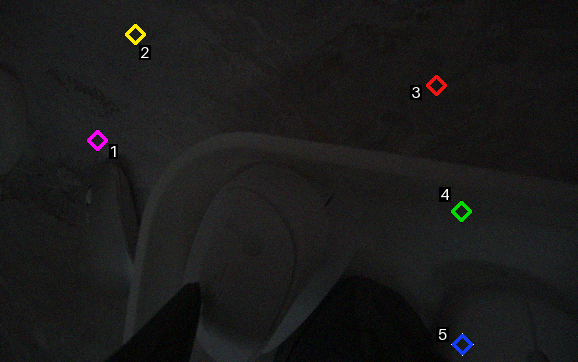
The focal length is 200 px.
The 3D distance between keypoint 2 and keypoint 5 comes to 30.3 cm.
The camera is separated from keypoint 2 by 18.7 cm.
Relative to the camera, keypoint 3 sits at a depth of 11.4 cm.
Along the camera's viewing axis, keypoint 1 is 20.4 cm out.
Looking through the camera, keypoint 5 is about 8.8 cm away.
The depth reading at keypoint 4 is 10.9 cm.
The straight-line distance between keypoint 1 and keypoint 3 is 28.5 cm.
